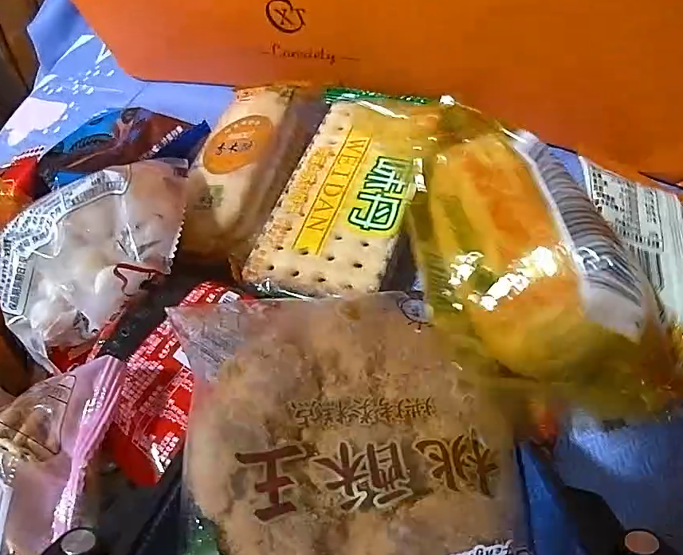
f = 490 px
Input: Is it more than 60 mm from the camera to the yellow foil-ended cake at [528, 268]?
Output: yes
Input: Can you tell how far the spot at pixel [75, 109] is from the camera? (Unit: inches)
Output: That's 12.2 in.
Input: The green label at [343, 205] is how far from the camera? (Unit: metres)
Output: Estimated at 0.171 m.
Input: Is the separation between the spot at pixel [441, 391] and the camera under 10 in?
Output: yes
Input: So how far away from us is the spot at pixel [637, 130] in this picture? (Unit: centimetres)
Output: 14.6 cm, roughly.
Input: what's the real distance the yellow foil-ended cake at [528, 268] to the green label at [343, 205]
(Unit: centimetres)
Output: My estimate is 8.0 cm.
